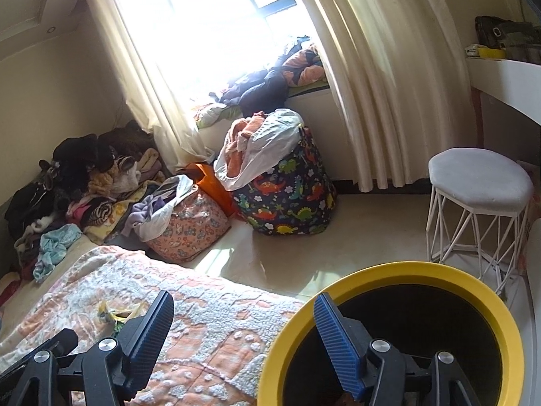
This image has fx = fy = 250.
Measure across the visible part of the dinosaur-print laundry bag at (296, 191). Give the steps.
Actual size ≈ 49.9 cm
Edge pixels: (257, 230), (323, 165)
Apparent size = √((323 - 257)² + (230 - 165)²) = 93 px
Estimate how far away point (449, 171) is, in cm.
47.3
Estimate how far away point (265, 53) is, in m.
1.701
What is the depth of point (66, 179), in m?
1.402
